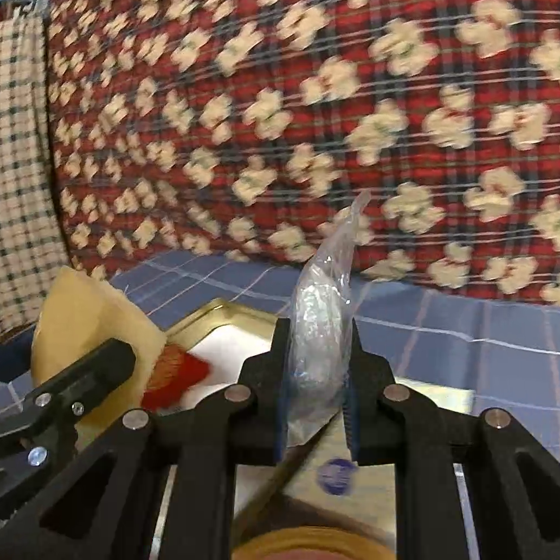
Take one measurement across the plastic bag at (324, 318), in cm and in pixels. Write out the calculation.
Physical size ≈ 1.8 cm
Edges: (291, 314), (351, 322)
Apparent size = √((351 − 291)² + (322 − 314)²) = 61 px
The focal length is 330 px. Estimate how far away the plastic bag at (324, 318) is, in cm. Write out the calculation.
Distance = focal length × physical size / apparent size = 330 × 1.8 / 61 = 9.7 cm
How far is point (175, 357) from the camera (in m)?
0.251
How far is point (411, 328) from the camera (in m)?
0.388
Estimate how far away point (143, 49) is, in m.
0.499
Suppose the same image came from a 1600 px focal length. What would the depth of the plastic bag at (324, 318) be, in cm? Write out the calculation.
Distance = focal length × physical size / apparent size = 1600 × 1.8 / 61 = 47.2 cm
